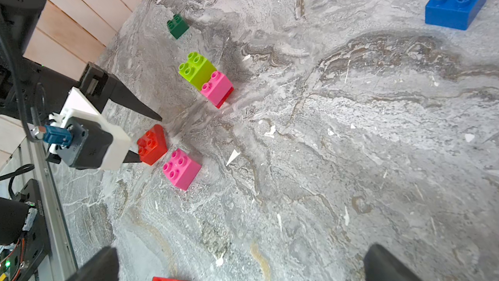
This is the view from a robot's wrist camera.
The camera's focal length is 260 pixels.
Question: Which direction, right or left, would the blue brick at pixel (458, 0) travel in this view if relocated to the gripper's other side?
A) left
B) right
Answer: A) left

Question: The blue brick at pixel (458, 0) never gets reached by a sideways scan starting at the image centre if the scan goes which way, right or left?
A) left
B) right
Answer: A) left

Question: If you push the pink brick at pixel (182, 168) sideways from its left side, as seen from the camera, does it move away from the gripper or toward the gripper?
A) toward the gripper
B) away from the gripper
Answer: A) toward the gripper

